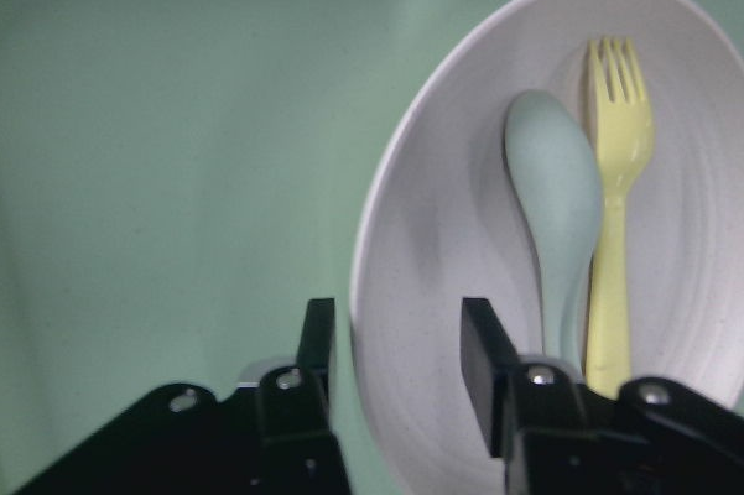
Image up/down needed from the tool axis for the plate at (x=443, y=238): Up.
